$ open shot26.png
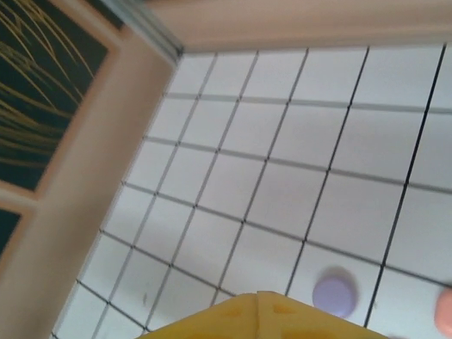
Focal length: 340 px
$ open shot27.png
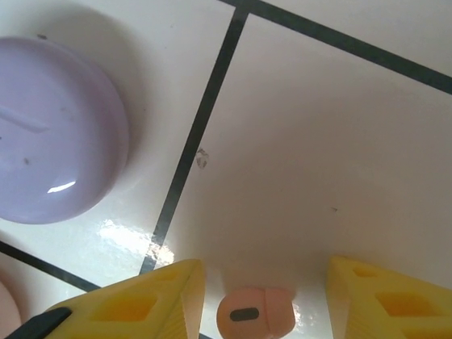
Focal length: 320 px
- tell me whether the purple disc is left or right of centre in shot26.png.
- right
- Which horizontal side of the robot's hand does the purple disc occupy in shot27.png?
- left
